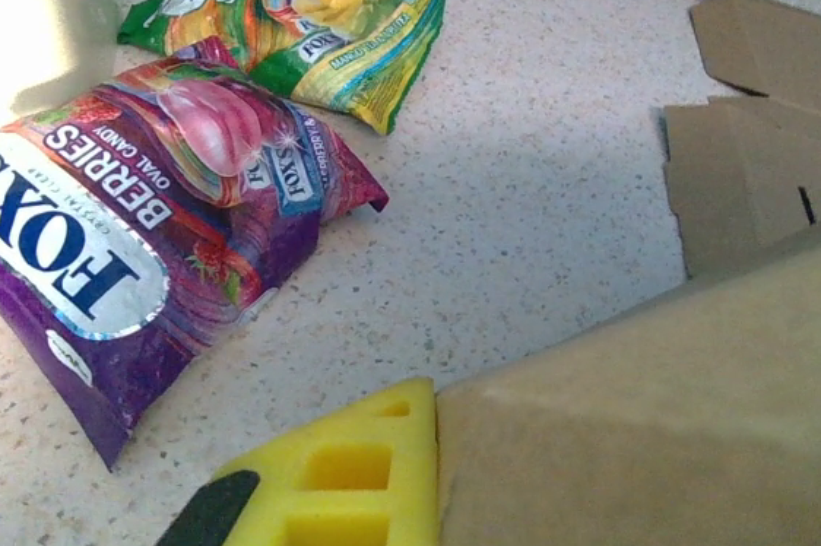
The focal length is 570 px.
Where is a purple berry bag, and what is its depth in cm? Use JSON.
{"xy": [142, 212], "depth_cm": 19.7}
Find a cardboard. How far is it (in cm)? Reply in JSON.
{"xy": [798, 154], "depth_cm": 35.9}
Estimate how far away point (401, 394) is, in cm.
8.5
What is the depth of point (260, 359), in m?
0.215
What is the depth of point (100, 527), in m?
0.172
